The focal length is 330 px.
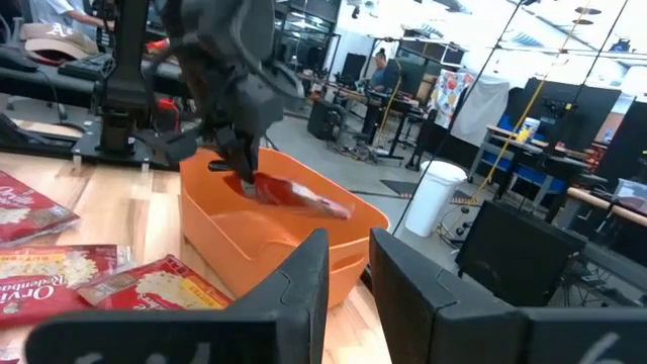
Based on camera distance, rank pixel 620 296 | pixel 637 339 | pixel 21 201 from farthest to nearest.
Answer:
pixel 620 296 → pixel 21 201 → pixel 637 339

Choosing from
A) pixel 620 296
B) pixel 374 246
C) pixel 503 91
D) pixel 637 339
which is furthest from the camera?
pixel 503 91

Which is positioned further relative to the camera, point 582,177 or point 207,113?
point 582,177

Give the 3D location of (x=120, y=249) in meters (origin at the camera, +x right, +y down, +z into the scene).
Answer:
(-0.250, 0.082, 0.406)

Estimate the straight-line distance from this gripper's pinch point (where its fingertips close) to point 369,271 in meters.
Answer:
0.389

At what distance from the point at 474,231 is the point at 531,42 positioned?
12.092 ft

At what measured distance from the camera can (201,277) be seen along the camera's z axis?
0.385 metres

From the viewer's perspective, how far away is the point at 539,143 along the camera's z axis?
8.065ft

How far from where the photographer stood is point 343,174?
357.1 cm

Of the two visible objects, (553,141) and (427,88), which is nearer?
(553,141)

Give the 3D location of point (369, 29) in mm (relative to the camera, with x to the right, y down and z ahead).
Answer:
(756, -2376, 5043)

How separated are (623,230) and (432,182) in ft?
4.126

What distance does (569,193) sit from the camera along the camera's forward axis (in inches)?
82.35

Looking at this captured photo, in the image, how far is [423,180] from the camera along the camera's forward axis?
269.6cm

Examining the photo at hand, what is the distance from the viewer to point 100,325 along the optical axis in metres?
0.034

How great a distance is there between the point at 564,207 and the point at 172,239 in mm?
2572

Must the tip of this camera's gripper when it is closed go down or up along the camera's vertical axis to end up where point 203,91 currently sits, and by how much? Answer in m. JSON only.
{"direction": "up", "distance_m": 0.110}

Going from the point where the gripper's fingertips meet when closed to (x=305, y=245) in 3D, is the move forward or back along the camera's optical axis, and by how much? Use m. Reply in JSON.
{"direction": "back", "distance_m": 0.020}

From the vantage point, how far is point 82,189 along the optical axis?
499mm

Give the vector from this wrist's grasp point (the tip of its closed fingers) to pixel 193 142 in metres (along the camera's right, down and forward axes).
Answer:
(-0.138, -0.060, 0.219)

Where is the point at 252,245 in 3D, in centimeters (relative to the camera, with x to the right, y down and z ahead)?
(-10.3, 9.3, 49.4)

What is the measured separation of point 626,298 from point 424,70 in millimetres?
3276

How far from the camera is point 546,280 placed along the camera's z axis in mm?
1948

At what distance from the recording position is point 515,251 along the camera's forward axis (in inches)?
82.17

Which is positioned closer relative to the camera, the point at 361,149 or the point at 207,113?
the point at 207,113

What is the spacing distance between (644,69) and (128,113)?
214.49 inches

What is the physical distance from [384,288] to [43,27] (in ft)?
4.681
